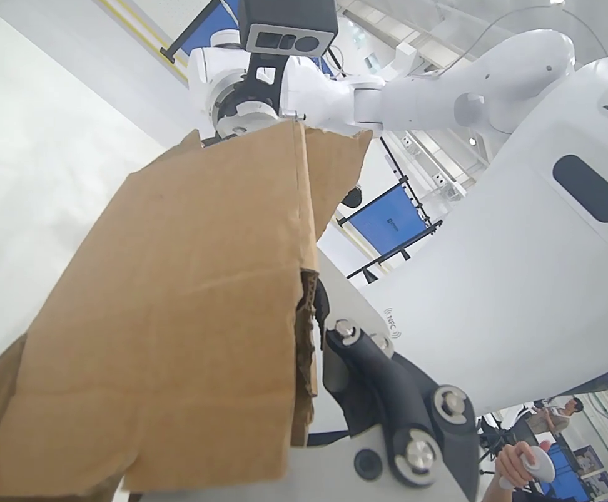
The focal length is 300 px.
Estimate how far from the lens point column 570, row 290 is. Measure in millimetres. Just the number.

230

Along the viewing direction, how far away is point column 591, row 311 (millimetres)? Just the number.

217

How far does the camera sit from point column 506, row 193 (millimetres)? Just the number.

287

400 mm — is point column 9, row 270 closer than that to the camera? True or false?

True

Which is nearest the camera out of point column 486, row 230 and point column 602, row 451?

point column 486, row 230

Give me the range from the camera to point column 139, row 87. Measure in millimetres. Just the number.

1990

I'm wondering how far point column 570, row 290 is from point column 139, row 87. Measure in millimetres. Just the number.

2483

